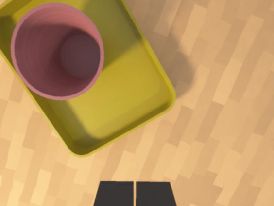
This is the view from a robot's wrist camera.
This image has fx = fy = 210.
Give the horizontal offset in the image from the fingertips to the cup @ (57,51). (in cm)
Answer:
left: 8.8
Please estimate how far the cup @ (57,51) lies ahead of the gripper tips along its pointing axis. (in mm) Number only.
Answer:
167
